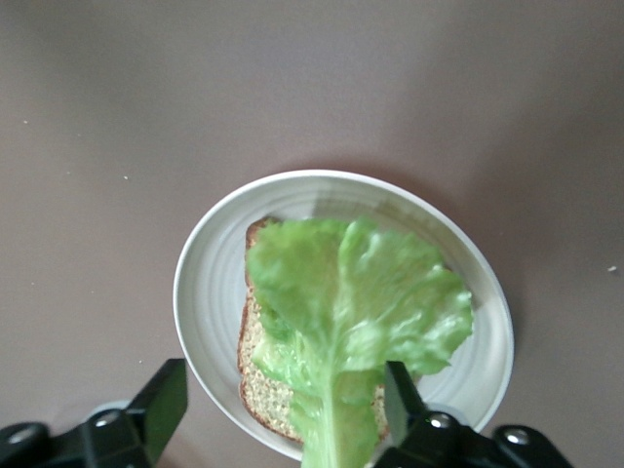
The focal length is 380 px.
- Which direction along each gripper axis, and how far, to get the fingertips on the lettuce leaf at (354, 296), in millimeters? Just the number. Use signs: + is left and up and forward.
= -32, 24, 35
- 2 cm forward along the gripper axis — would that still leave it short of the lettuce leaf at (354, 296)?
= yes
